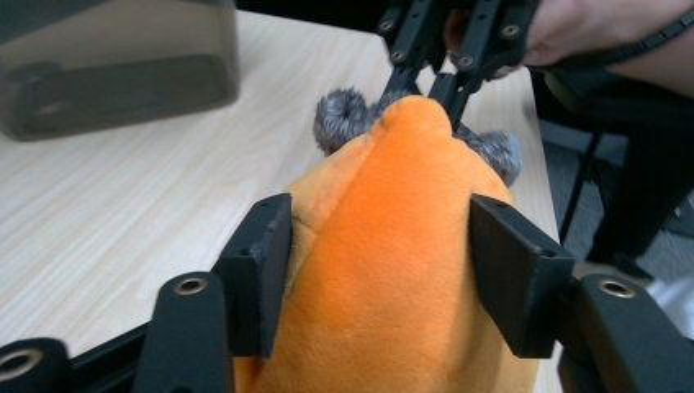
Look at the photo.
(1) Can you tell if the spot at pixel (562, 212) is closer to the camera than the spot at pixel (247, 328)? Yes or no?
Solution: No.
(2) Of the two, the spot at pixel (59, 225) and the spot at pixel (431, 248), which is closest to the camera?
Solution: spot at pixel (431, 248)
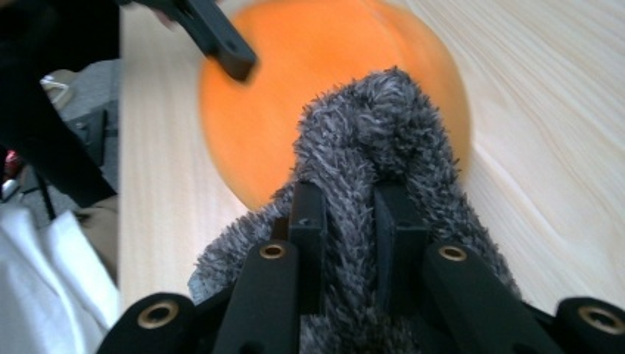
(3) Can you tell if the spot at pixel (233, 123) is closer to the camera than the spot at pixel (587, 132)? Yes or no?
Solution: Yes.
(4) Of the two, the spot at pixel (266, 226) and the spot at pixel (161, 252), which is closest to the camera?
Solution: spot at pixel (266, 226)
